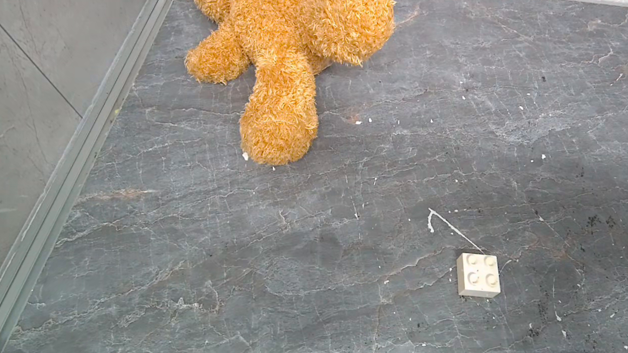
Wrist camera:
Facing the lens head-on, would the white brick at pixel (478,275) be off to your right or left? left
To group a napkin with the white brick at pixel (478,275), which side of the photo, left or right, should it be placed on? right
